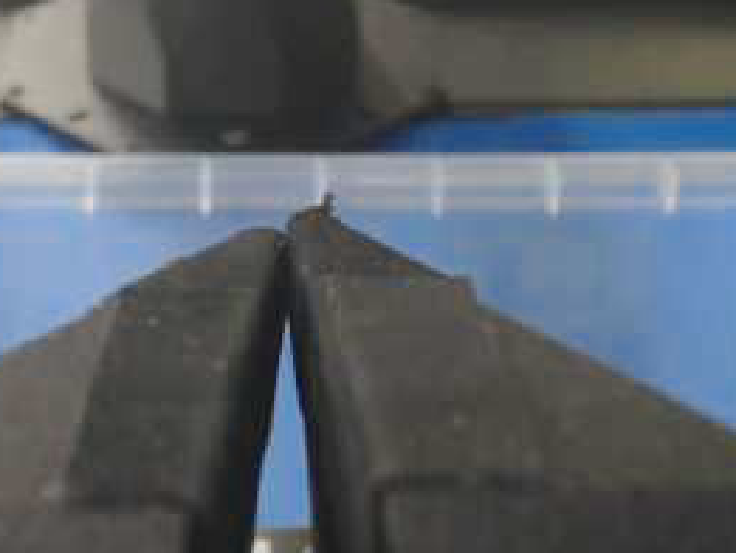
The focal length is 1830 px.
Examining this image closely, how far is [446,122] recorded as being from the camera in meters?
0.755

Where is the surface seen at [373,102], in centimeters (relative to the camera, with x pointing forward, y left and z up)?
(74.4, -0.2, 7.0)

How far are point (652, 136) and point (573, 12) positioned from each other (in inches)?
4.87

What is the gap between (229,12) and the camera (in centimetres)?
70.1

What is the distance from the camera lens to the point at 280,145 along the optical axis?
71.2 centimetres

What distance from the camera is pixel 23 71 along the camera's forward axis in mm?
760

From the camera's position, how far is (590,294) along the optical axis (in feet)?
1.608

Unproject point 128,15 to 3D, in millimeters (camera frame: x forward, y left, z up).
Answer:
(717, 94, 103)

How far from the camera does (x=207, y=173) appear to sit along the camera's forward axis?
0.465m

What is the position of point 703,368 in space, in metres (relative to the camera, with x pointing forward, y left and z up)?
(0.502, -0.090, -0.024)

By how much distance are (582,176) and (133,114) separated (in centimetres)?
30.1

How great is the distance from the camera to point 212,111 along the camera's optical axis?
2.371 ft

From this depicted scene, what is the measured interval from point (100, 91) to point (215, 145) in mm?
66

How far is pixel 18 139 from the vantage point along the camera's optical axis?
74.2 cm

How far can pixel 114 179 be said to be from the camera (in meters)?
0.464

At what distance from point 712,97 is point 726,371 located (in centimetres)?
31.0
